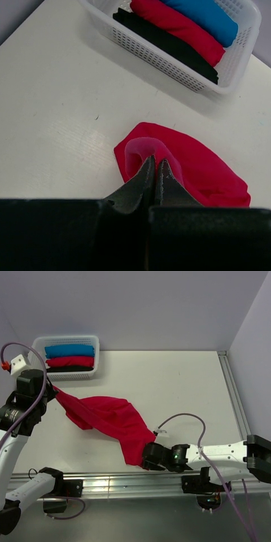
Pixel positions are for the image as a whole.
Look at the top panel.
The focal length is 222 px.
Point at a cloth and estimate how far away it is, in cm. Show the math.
Location: (196, 166)
Edge pixels: (117, 145), (247, 185)
Size in the image = √((247 − 117)² + (185 − 145)²) = 136 px
Real size ≈ 29.8 cm
Distance = focal length × real size ÷ size in the image = 222 × 29.8 ÷ 136 = 48.6 cm
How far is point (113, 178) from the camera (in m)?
0.436
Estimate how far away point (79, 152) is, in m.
0.425
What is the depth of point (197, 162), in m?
0.479
